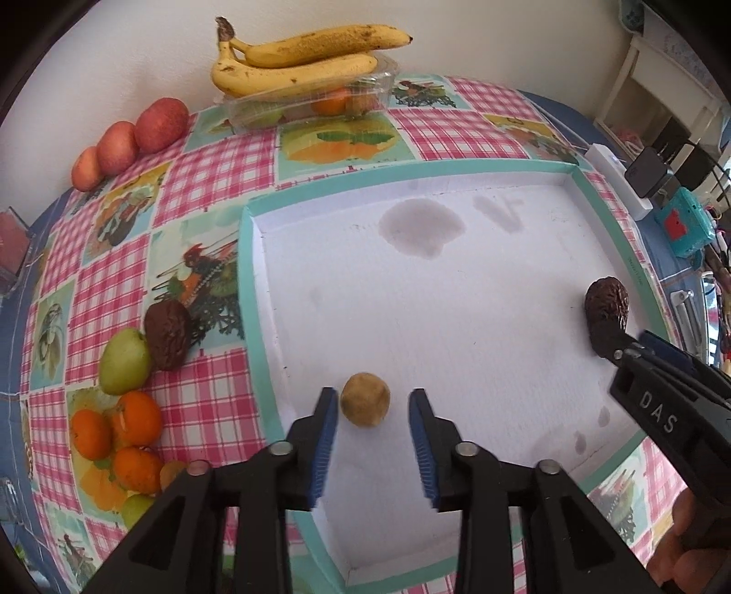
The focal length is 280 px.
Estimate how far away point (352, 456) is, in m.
0.136
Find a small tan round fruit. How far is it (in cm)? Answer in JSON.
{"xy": [364, 399], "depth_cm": 12.6}
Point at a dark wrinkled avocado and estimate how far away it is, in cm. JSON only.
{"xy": [168, 335], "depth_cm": 13.4}
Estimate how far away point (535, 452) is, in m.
0.136
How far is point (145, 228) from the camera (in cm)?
18.6
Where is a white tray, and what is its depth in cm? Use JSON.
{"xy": [247, 283], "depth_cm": 13.9}
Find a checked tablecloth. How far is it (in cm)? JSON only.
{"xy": [210, 183], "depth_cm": 19.9}
